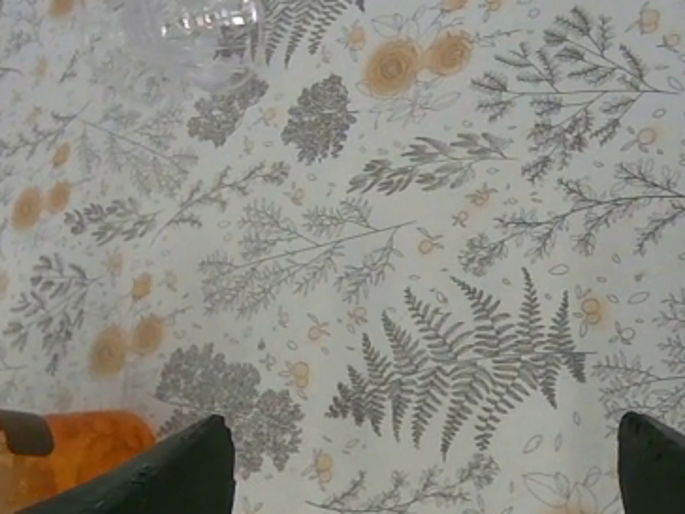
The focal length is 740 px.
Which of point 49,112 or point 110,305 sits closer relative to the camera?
point 110,305

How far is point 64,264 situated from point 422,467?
0.364 meters

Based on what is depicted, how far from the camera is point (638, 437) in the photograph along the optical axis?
12.7 cm

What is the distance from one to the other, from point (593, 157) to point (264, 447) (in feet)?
0.847

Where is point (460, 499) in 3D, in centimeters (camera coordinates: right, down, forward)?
(6.2, 12.7, 37.3)

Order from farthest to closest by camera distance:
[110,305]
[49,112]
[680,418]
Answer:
[49,112] > [110,305] > [680,418]

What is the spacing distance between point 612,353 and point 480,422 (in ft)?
0.257

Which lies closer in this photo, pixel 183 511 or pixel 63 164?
pixel 183 511

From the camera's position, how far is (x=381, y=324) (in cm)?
43.3

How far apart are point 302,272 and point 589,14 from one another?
0.229m

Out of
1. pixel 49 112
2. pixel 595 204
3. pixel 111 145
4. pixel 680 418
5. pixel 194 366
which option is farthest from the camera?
pixel 49 112

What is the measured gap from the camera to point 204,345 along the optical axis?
508mm

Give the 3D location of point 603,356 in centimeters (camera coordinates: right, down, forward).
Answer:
(13.0, 4.9, 35.3)

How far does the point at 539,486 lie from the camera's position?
351 mm

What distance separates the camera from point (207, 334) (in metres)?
0.509

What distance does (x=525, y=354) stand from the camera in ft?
1.235

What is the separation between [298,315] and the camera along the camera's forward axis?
0.470 meters

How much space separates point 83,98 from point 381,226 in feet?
1.115

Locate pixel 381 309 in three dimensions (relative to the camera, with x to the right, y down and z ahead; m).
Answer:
(0.024, 0.032, 0.436)

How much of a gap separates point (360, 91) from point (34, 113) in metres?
0.351

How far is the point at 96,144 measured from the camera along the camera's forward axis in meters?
0.640

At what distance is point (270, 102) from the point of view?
1.773 ft

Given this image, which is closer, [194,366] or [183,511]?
[183,511]
